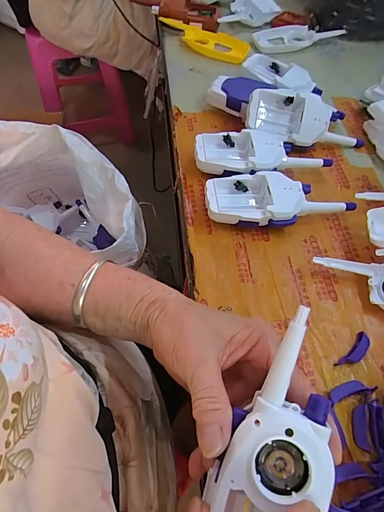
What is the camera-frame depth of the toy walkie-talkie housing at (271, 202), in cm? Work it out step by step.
Opposite edges: (206, 208), (353, 202)
Physical size across the line of sight ≈ 16.7 cm
Size in pixels = √((353 - 206)² + (208 - 202)²) = 147 px
Focal length ≈ 330 px
Depth = focal length · physical size / size in pixels = 330 · 16.7 / 147 = 37.5 cm
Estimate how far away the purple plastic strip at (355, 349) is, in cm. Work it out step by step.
Opposite edges: (362, 331), (335, 366)
Physical size across the line of sight ≈ 4.0 cm
Size in pixels = √((362 - 335)² + (366 - 331)²) = 44 px
Depth = focal length · physical size / size in pixels = 330 · 4.0 / 44 = 30.0 cm
